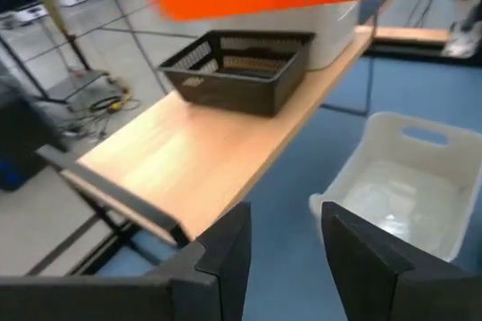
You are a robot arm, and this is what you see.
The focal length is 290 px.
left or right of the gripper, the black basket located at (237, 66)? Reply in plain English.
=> From the hand's current position, the black basket located at (237, 66) is to the left.
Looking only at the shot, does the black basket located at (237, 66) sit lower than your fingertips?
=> No.
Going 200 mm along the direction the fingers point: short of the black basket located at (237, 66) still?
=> yes
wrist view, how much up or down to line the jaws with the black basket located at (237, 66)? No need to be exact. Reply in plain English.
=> Seen from the wrist camera, the black basket located at (237, 66) sits off the gripper axis vertically, at 45 mm up.
